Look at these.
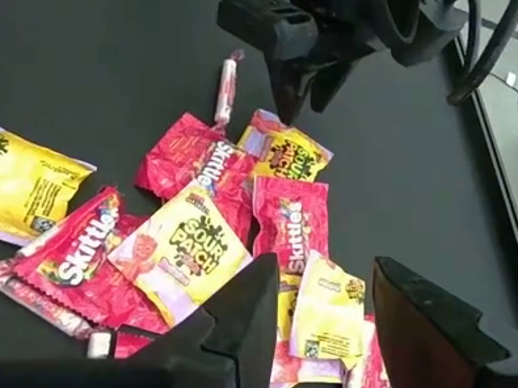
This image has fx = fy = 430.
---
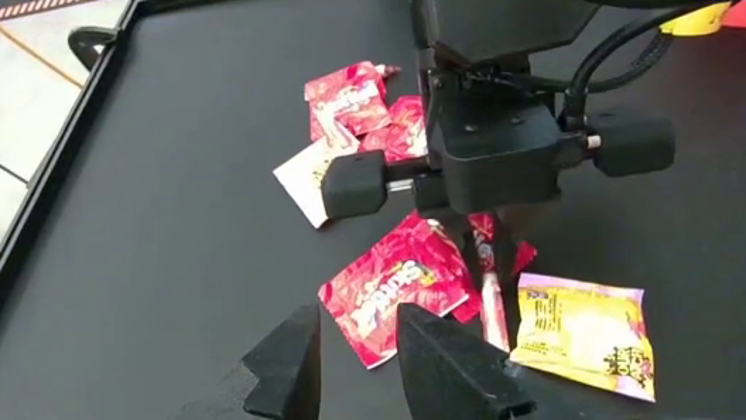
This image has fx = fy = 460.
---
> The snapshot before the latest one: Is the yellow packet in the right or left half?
left
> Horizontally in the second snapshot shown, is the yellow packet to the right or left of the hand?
right
